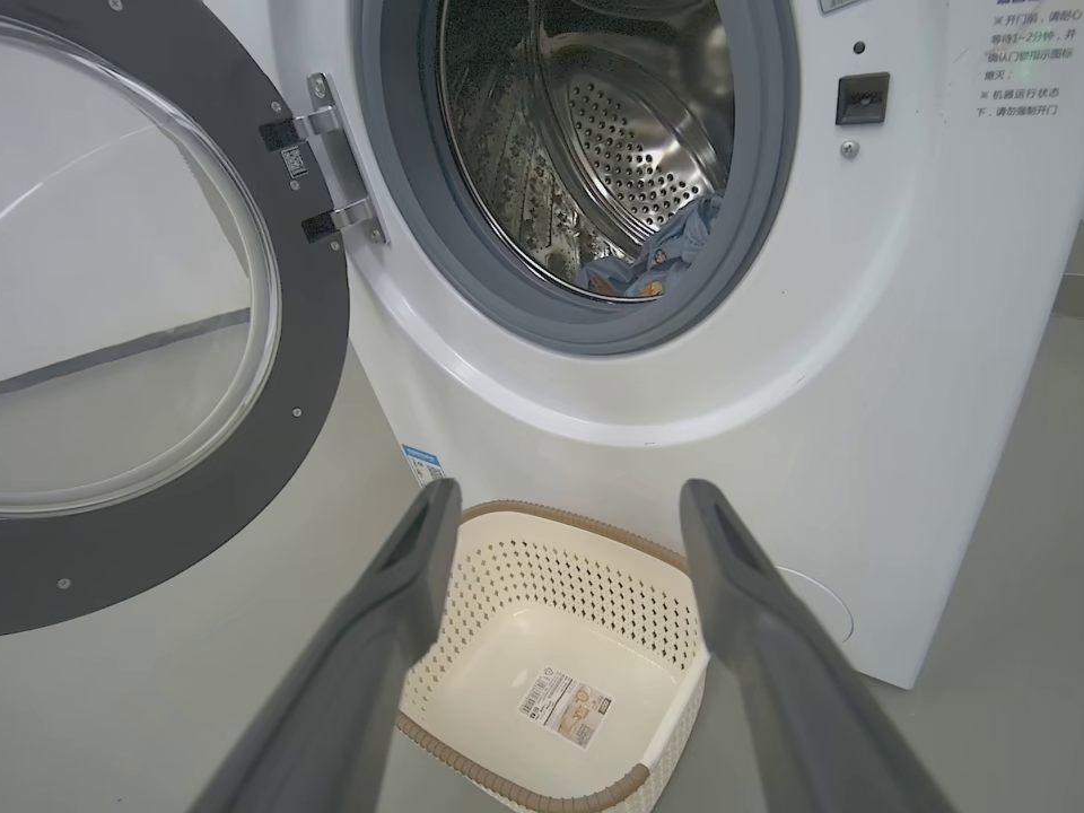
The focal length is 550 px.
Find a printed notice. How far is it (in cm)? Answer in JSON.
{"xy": [566, 704], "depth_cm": 49.8}
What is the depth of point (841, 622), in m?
0.429
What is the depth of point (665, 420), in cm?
43.0
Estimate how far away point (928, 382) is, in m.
0.288
